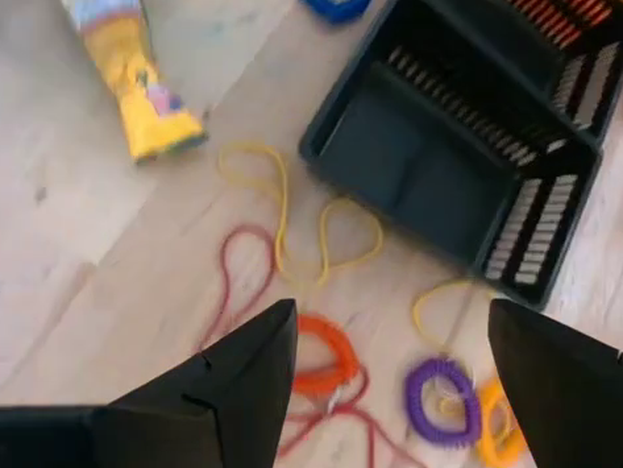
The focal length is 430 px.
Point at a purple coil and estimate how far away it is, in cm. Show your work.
Location: (437, 367)
Edge pixels: (431, 358), (453, 447)
Size in pixels = √((453 - 431)² + (447 - 358)²) = 92 px
True size ≈ 5.3 cm
Depth = focal length × true size / size in pixels = 430 × 5.3 / 92 = 24.8 cm
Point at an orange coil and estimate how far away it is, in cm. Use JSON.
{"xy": [315, 384], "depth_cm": 22.8}
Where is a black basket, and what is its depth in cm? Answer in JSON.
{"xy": [441, 137], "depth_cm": 27.4}
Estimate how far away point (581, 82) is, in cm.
29.7
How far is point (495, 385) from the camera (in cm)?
26.7
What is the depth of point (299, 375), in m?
0.23
